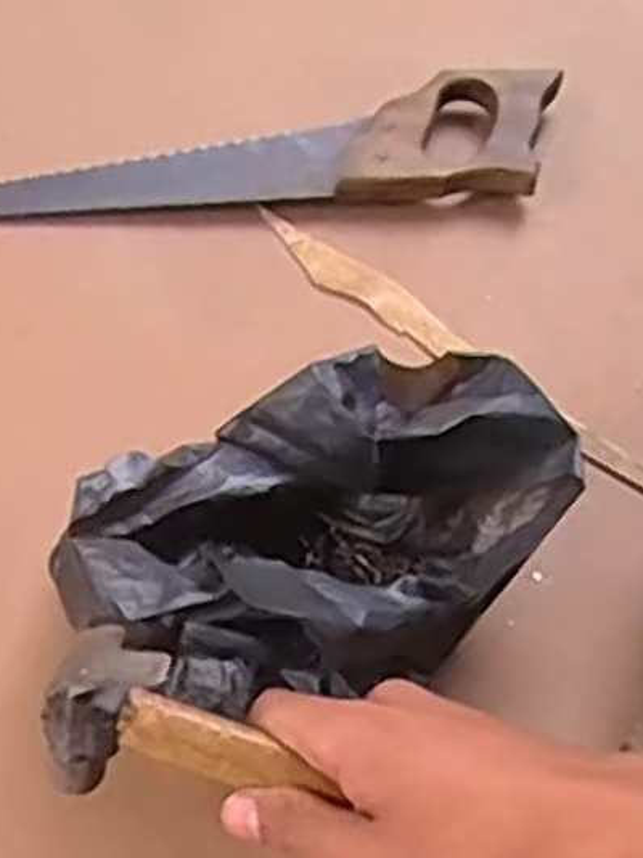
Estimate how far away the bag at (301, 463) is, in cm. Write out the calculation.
Opposite edges: (74, 627), (548, 400)
Physical size ~ 22.8 cm
Size in pixels = sqrt((548 - 74)**2 + (627 - 400)**2) = 526 px
Focal length ~ 1200 px
Depth = focal length * physical size / size in pixels = 1200 * 22.8 / 526 = 52.0 cm
